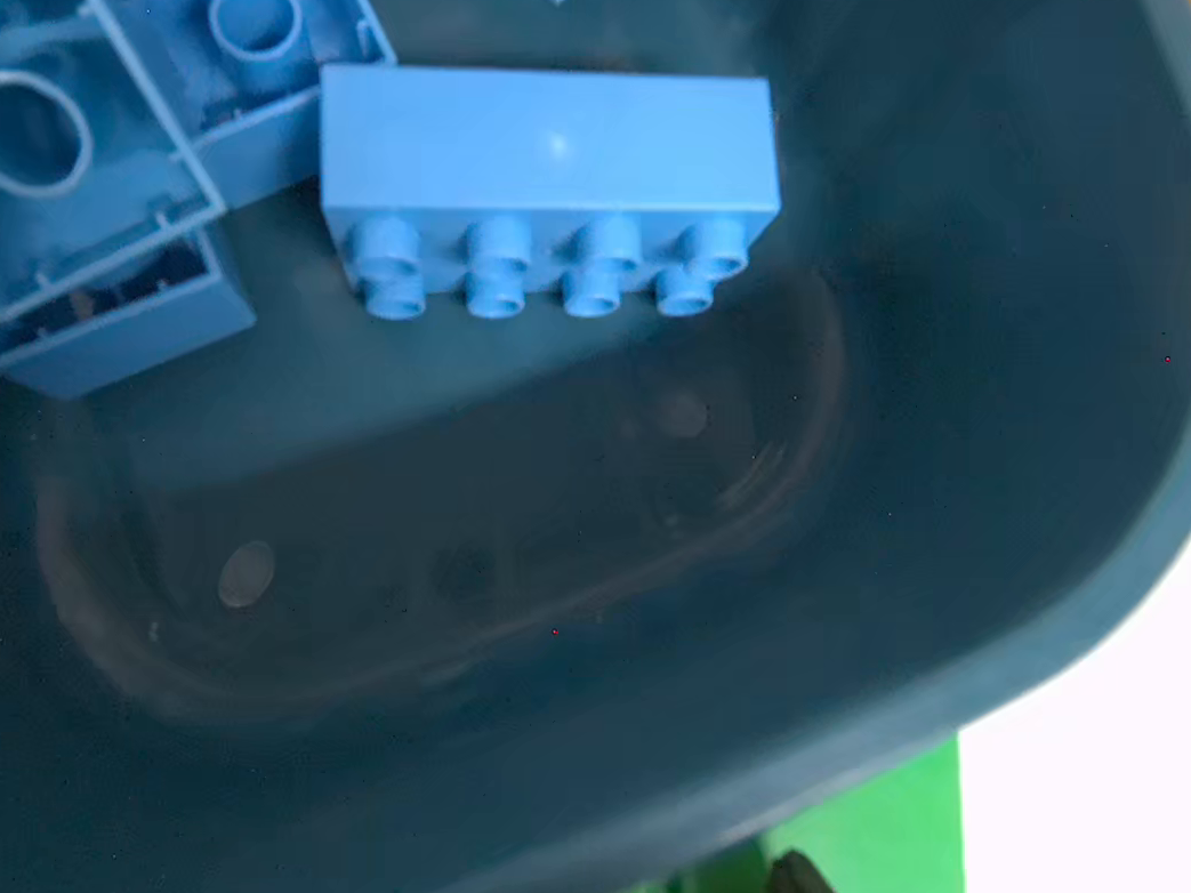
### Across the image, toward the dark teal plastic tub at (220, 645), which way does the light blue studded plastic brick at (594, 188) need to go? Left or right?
left

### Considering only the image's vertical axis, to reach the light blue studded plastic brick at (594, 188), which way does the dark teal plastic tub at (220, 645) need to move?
up

